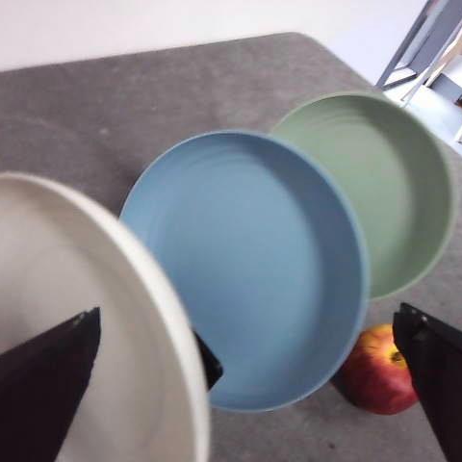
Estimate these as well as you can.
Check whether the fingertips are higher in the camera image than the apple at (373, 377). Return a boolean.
True.

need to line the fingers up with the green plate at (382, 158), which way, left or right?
Right.

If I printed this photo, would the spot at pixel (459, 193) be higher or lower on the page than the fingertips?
Higher.

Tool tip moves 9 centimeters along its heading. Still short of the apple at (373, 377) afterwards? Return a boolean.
True

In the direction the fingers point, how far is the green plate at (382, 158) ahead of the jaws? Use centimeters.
29.8 centimeters.

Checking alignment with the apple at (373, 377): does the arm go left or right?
Right.

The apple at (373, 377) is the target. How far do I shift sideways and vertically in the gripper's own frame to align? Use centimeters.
Right 10.4 centimeters / down 17.0 centimeters.

